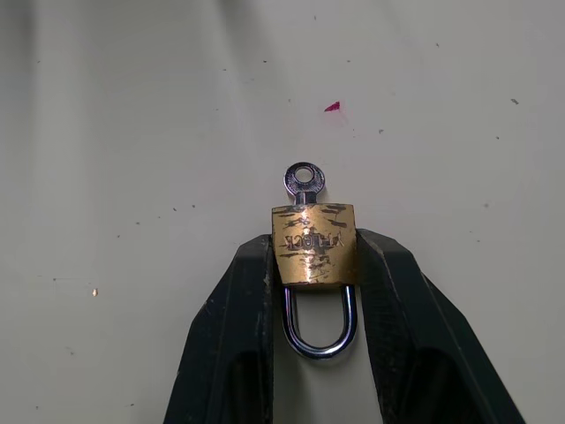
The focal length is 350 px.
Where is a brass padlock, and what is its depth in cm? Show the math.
Pixel: (314, 240)
Edge pixels: (311, 164), (317, 358)
Span in the image = √((317 - 311)² + (358 - 164)²) = 194 px
Real span ≈ 5.8 cm
Depth = focal length × real span / span in the image = 350 × 5.8 / 194 = 10.5 cm
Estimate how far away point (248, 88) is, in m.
0.128
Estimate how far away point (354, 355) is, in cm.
9.4
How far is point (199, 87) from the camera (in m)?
0.127
